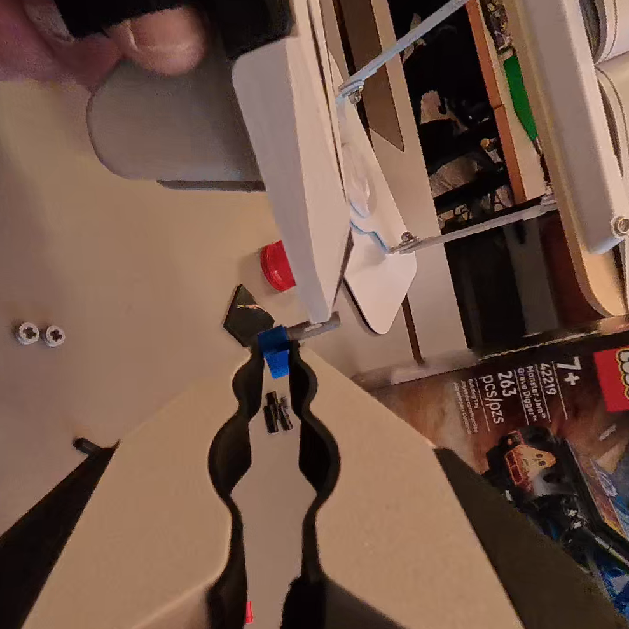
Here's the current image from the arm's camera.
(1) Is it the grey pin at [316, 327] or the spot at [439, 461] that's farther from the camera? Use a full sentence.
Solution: Comparing how far the grey pin at [316, 327] and the spot at [439, 461] are from the camera, the farther is the grey pin at [316, 327].
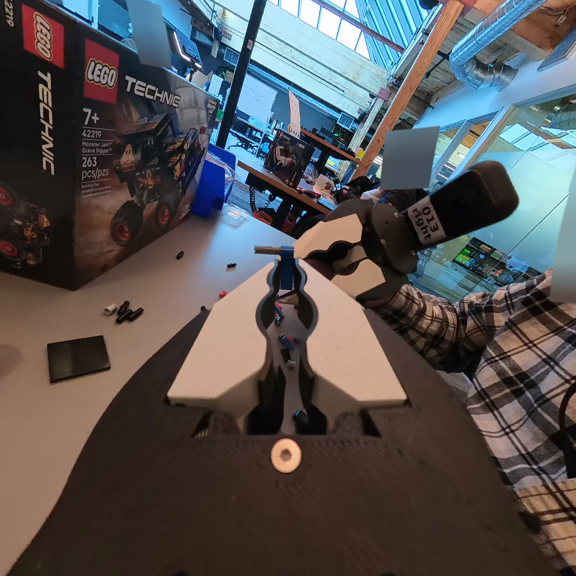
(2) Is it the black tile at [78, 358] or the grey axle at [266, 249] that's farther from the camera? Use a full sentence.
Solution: Comparing how far the black tile at [78, 358] and the grey axle at [266, 249] are from the camera, the farther is the black tile.
